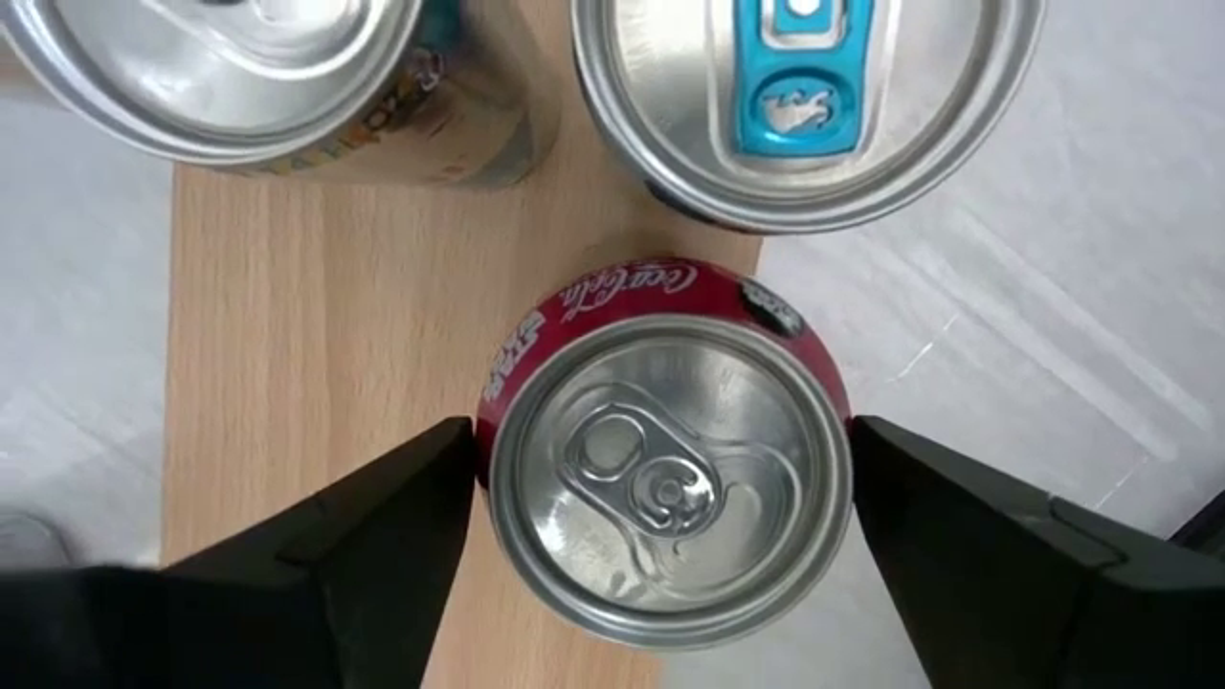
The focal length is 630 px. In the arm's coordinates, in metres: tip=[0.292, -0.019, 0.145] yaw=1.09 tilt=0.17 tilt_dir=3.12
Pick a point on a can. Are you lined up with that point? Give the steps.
Can: pixel (665, 412)
Spot straight below the gripper: (672, 450)
Offset right in the picture ≈ -0.002 m
Offset up in the picture ≈ 0.012 m
Picture right, in the arm's axes = (cos(yaw), sin(yaw)) = (cos(1.09), sin(1.09)) = (0.462, 0.887)
Picture up, in the arm's axes = (-sin(yaw), cos(yaw)) = (-0.887, 0.462)
Move = offset right × picture right + offset up × picture up = -0.002 × (0.462, 0.887) + 0.012 × (-0.887, 0.462) = (-0.012, 0.004) m
New position = tip + move = (0.292, -0.019) + (-0.012, 0.004) = (0.280, -0.015) m
Distance to move = √((-0.012)² + 0.004²) = 0.013 m
Lined up (within 0.02 m)? 0.013 < 0.02, so yes
